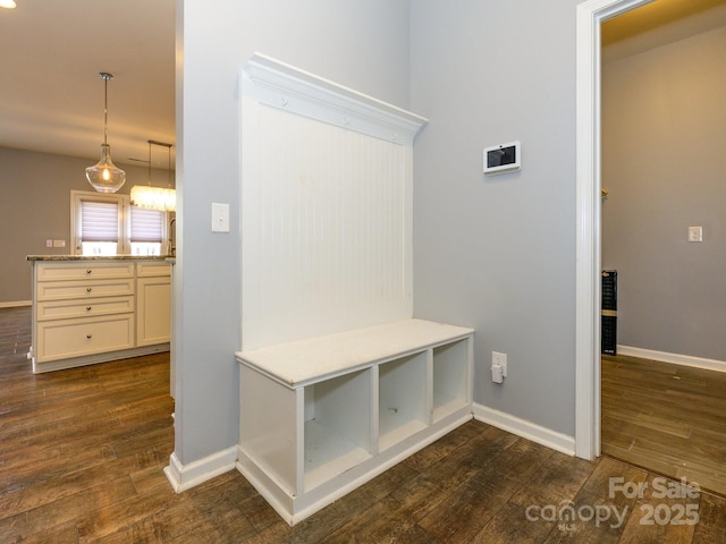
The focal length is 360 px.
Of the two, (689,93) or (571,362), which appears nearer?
(571,362)

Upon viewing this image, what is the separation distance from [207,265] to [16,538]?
1.08 m

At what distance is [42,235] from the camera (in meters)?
6.26

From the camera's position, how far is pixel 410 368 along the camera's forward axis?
1.87 meters

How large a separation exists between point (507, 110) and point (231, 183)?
57.6 inches

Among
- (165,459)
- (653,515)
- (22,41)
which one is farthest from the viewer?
(22,41)

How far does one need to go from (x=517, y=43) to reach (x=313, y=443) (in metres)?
2.25

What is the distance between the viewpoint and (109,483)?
4.89 feet

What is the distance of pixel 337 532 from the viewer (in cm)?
123

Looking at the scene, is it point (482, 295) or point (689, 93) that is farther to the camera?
point (689, 93)

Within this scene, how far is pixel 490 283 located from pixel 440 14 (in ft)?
5.57

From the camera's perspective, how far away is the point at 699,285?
2912 mm

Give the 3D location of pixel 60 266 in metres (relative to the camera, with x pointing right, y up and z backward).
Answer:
(-2.47, 0.04, -2.96)

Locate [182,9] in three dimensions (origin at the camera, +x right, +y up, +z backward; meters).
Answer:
(-0.74, 1.07, -1.48)

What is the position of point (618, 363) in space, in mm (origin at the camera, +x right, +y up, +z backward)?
(2158, -770, -3053)

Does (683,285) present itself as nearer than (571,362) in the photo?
No

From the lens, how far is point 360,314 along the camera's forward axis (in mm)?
2094

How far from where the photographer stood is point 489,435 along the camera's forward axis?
6.17 feet

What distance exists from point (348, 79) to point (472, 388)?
6.26ft

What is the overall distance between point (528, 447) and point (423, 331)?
2.45ft

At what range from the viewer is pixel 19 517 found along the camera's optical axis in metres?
1.29

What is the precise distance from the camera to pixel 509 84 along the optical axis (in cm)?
192

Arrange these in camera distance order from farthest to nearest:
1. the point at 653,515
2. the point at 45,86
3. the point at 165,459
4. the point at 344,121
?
the point at 45,86
the point at 344,121
the point at 165,459
the point at 653,515
